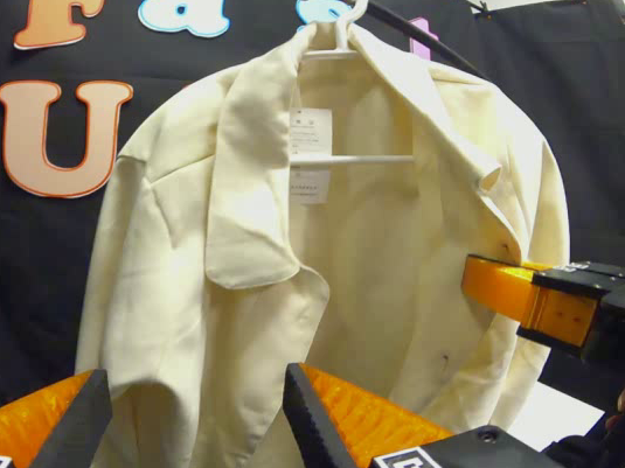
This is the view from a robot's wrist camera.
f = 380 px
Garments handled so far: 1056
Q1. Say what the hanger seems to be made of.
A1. The hanger seems to be made of white plastic.

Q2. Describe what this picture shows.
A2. A cream jacket hangs open on a white hanger in front of a black backdrop with colorful letter cutouts, with black and orange gripper fingers around it.

Q3. Distance of the cream jacket located at 268,246 from the lens?
A3. 26cm

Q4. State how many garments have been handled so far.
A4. 1056 garments

